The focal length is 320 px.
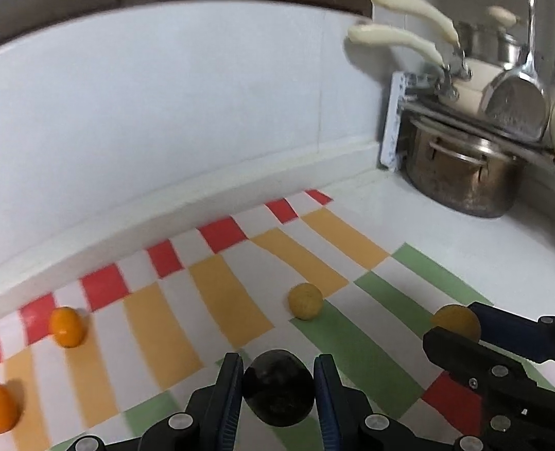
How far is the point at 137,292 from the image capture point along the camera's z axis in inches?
10.59

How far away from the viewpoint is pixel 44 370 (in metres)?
0.19

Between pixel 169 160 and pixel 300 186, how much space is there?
0.18 meters

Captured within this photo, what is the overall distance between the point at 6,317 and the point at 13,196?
11.8 cm

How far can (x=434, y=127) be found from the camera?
381mm

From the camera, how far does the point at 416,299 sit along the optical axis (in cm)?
26.3

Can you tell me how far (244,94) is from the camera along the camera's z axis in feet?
1.05

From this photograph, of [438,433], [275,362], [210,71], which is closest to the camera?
[275,362]

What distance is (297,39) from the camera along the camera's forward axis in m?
0.32

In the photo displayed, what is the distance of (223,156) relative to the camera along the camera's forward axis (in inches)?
13.43

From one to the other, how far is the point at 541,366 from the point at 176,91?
1.373 ft

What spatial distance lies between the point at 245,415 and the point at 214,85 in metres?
0.29

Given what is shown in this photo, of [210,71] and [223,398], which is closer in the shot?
[223,398]

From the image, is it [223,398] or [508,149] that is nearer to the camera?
[223,398]

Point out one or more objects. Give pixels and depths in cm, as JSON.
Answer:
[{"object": "dark round fruit", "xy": [278, 387], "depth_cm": 9.8}, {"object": "white backsplash wall", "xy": [127, 139], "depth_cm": 26.4}, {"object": "checkered mat", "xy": [158, 314], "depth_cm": 24.8}, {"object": "steel pot", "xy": [462, 175], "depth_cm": 37.6}]

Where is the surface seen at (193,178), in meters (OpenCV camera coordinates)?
(-0.089, -0.052, 0.330)

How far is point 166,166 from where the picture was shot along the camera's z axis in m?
0.30

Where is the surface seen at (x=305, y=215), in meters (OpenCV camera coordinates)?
(0.032, -0.011, 0.369)
